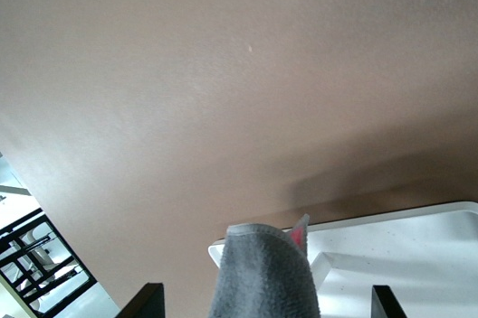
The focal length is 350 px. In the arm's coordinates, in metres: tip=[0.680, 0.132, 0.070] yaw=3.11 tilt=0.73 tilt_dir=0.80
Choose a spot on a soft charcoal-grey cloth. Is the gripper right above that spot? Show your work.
Soft charcoal-grey cloth: at (263, 303)
Going straight down, the gripper lands at: (269, 290)
Error right in the picture ≈ 0.006 m
Error up in the picture ≈ 0.011 m (measured parallel to the ground, though from here the point appears below the landing spot)
Picture right, in the arm's axes = (cos(yaw), sin(yaw)) = (cos(3.11), sin(3.11)) = (-1.000, 0.032)
Picture up, in the arm's axes = (-sin(yaw), cos(yaw)) = (-0.032, -1.000)
Move = error right × picture right + error up × picture up = 0.006 × (-1.000, 0.032) + 0.011 × (-0.032, -1.000) = (-0.006, -0.011) m
Target = tip + move = (0.680, 0.132) + (-0.006, -0.011) = (0.674, 0.121) m
Distance to move = √((-0.006)² + (-0.011)²) = 0.013 m
Lined up (within 0.02 m)? 0.013 < 0.02, so yes
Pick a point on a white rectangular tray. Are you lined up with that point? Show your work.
White rectangular tray: at (434, 266)
Going straight down, the gripper lands at: (269, 290)
Error right in the picture ≈ 0.064 m
Error up in the picture ≈ -0.020 m (measured parallel to the ground, though from here the point appears above the landing spot)
Picture right, in the arm's axes = (cos(yaw), sin(yaw)) = (cos(3.11), sin(3.11)) = (-1.000, 0.032)
Picture up, in the arm's axes = (-sin(yaw), cos(yaw)) = (-0.032, -1.000)
Move = error right × picture right + error up × picture up = 0.064 × (-1.000, 0.032) + (-0.020) × (-0.032, -1.000) = (-0.063, 0.022) m
Target = tip + move = (0.680, 0.132) + (-0.063, 0.022) = (0.617, 0.154) m
Distance to move = √((-0.063)² + 0.022²) = 0.067 m
Lined up (within 0.02 m)? 0.067 ≥ 0.02, so no
